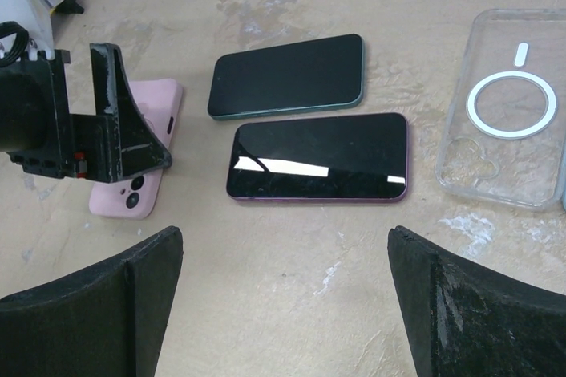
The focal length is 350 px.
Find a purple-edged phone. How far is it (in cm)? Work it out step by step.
Position in the image: (321, 160)
Endpoints: (231, 157), (407, 157)
Apparent size = 407 - 231 = 176 px
Actual size: about 14.5 cm
Depth = focal length * actual size / apparent size = 350 * 14.5 / 176 = 28.8 cm
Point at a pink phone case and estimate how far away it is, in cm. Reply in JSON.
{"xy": [158, 94], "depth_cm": 36.3}
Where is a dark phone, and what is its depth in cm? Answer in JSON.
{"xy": [300, 76], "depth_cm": 30.7}
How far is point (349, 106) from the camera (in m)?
0.29
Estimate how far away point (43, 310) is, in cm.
6.5
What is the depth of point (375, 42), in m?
0.30
